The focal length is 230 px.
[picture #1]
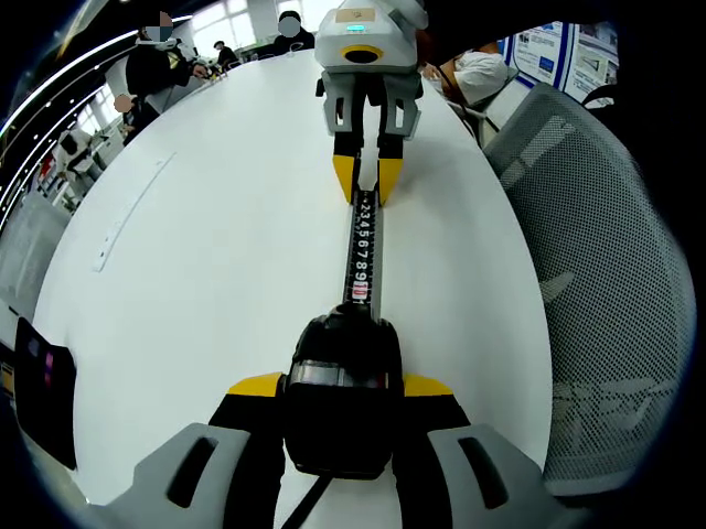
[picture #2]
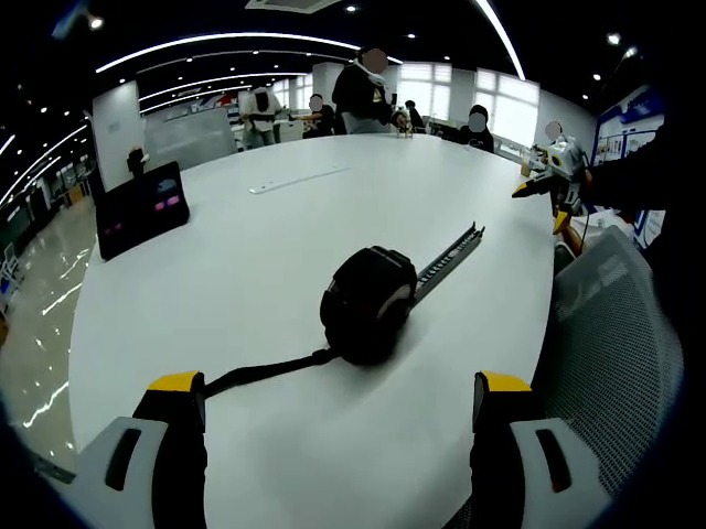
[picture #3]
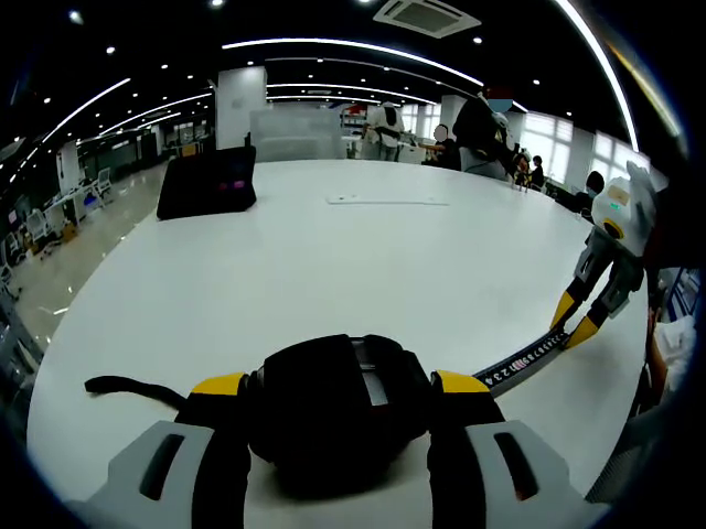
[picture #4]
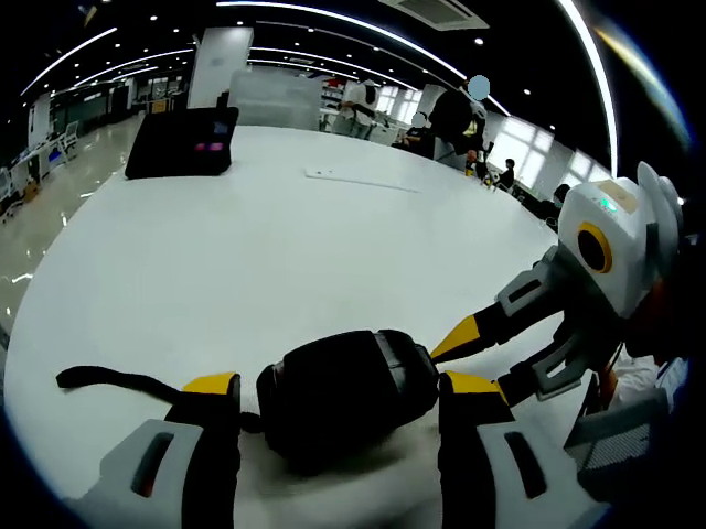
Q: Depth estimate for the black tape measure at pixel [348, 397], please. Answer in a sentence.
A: The camera is separated from the black tape measure at pixel [348, 397] by 6.9 centimetres.
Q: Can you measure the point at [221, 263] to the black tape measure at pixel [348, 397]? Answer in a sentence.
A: The distance of the point at [221, 263] from the black tape measure at pixel [348, 397] is about 19.2 centimetres.
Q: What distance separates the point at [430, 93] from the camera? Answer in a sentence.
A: Along the camera's viewing axis, the point at [430, 93] is 471.7 centimetres out.
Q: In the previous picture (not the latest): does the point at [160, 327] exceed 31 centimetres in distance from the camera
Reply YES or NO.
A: NO.
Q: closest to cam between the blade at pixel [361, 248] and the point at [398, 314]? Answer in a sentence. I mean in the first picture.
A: Of the two, the blade at pixel [361, 248] and the point at [398, 314], the one nearest the camera is the point at [398, 314].
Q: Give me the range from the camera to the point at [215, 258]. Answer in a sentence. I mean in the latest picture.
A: The distance from the camera to the point at [215, 258] is 20.9 centimetres.
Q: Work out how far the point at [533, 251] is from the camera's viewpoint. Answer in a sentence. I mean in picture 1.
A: The z-distance from the camera to the point at [533, 251] is 21.5 centimetres.
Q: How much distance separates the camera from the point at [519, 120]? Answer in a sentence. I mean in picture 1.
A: Looking through the camera, the point at [519, 120] is about 19.5 centimetres away.
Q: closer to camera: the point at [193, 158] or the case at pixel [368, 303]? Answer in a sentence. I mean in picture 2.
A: Comparing how far the point at [193, 158] and the case at pixel [368, 303] are from the camera, the nearer is the case at pixel [368, 303].
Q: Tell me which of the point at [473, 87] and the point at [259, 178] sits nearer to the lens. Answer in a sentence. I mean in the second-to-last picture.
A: Measured from the camera, the closer of the point at [473, 87] and the point at [259, 178] is the point at [259, 178].
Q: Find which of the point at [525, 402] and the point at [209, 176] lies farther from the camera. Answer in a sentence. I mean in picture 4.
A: Of the two, the point at [525, 402] and the point at [209, 176], the farther is the point at [209, 176].
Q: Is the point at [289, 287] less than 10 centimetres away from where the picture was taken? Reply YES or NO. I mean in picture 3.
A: NO.
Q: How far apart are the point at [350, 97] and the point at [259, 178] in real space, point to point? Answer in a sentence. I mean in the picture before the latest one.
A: Measured point to point, the point at [350, 97] and the point at [259, 178] are 618.0 centimetres apart.
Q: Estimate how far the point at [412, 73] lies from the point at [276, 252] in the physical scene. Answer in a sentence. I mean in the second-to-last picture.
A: The distance separating the point at [276, 252] and the point at [412, 73] is roughly 609.3 centimetres.
